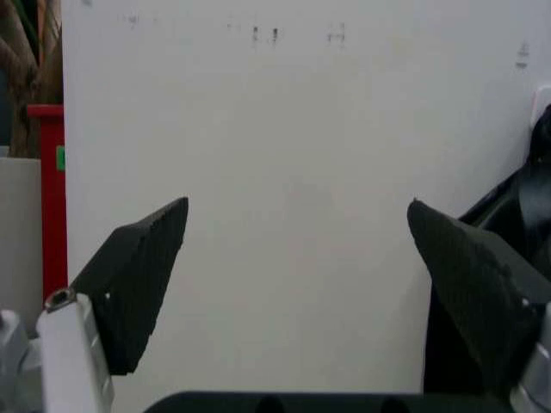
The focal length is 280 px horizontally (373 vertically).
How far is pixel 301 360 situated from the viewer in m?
0.453

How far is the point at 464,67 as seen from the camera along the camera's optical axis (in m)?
0.417

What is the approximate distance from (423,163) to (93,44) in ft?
1.722

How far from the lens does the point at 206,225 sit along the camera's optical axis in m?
0.435

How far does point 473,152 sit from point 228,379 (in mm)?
470

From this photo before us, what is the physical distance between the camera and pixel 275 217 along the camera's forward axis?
440 millimetres

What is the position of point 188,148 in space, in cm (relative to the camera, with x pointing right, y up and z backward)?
(-13.0, 6.7, -43.0)

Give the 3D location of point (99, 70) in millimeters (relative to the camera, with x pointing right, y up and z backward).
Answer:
(-266, 156, -427)

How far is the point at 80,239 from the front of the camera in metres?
0.441

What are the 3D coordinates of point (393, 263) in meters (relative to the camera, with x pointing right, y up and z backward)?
(0.193, -0.069, -0.448)

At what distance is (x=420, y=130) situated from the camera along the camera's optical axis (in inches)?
16.84

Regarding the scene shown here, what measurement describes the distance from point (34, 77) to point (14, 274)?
472 millimetres

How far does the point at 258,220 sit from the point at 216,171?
86 millimetres

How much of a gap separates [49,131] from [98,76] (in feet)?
0.713

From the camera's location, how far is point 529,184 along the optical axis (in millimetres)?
403

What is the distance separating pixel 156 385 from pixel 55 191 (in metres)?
0.357

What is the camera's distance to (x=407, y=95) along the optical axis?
42.3cm

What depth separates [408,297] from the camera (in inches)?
17.85
